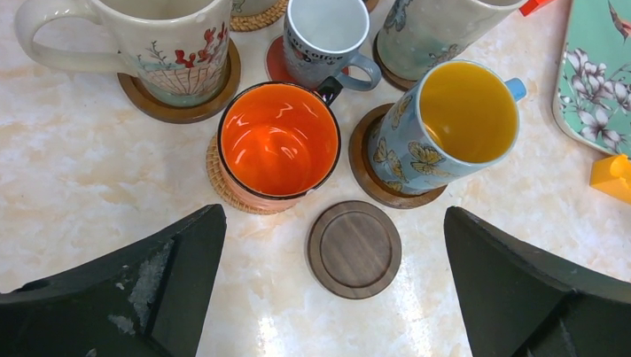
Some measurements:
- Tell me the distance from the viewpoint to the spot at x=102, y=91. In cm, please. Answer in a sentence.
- The camera is separated from the spot at x=102, y=91 by 34.8 cm.
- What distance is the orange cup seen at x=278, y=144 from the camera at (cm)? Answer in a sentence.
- The depth of the orange cup seen at x=278, y=144 is 35.7 cm.
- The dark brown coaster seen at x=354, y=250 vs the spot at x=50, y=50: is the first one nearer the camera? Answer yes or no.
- no
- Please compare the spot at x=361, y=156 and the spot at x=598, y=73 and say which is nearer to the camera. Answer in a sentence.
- Weighing the spot at x=361, y=156 against the spot at x=598, y=73 for camera distance, the nearer is the spot at x=361, y=156.
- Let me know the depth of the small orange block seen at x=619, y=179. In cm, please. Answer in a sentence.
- As far as I can tell, the small orange block seen at x=619, y=179 is 40.3 cm from the camera.
